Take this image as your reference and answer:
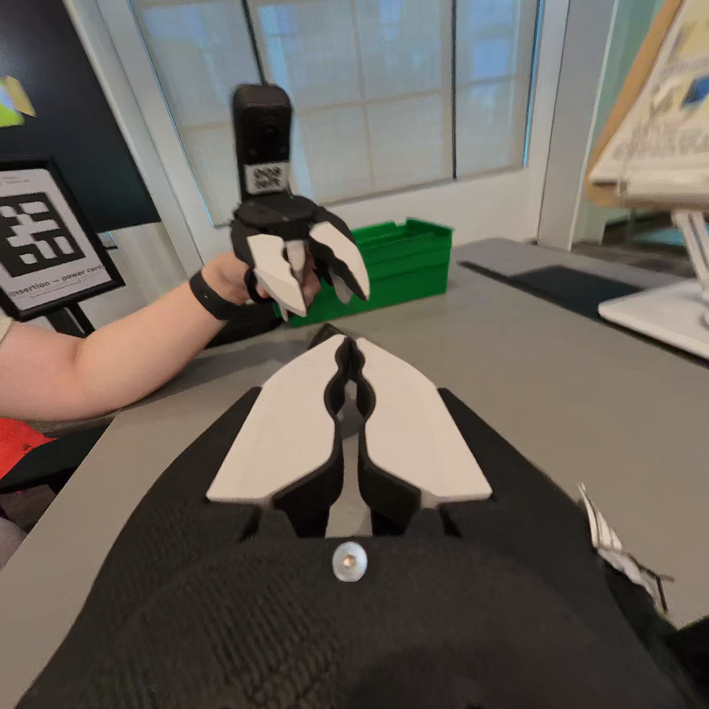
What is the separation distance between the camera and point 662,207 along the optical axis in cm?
27.2

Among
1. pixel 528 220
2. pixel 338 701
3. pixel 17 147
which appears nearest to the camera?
pixel 338 701

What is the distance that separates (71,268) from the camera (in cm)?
73.8

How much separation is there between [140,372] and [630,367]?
521 mm

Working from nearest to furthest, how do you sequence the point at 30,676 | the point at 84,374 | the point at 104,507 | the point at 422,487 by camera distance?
the point at 422,487
the point at 30,676
the point at 104,507
the point at 84,374

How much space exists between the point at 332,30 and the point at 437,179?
4.422ft

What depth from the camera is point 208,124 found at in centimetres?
228.8

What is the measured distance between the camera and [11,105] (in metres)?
0.98

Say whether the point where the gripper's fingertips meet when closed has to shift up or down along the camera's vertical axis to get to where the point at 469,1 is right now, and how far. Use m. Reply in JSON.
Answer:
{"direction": "up", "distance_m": 2.704}

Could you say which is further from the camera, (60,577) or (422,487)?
(60,577)

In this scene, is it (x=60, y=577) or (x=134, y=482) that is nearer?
(x=60, y=577)

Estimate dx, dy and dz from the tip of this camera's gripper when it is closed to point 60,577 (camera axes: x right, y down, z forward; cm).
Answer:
(-19.7, 15.7, 5.5)

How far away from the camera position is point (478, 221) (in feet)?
9.84

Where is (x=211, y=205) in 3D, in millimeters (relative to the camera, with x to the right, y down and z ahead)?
(-1215, -1268, 2526)

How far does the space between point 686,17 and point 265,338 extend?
555 millimetres

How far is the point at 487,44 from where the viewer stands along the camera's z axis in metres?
2.42

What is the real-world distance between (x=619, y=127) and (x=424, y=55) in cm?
299.5

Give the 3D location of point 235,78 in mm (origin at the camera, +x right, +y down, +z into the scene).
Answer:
(-885, -2048, 2204)

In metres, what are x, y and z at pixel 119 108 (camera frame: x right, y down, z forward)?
(-1.537, -1.605, 1.943)

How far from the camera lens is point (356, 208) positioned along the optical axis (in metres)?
2.71

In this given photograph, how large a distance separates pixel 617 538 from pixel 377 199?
9.742ft

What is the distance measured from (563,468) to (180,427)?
0.35 m

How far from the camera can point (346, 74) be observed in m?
2.33

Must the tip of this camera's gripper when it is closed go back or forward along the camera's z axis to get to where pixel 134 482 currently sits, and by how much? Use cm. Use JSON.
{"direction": "forward", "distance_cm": 11.7}

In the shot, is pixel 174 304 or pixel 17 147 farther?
pixel 17 147

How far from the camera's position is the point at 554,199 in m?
2.90

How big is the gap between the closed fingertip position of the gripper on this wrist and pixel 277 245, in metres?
0.14
